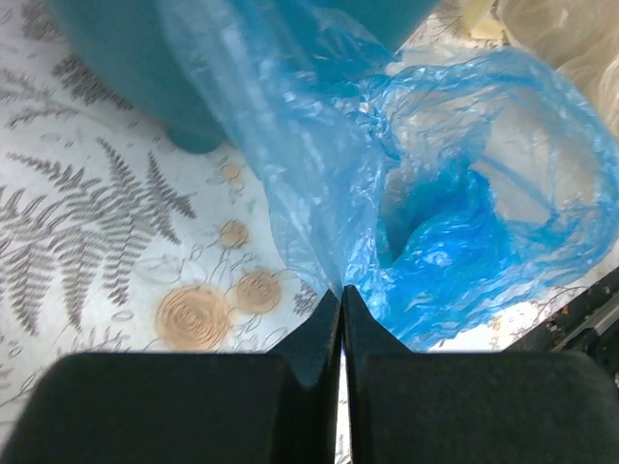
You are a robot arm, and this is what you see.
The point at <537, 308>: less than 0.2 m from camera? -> No.
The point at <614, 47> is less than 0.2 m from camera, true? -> No.
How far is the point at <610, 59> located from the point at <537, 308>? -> 0.269 m.
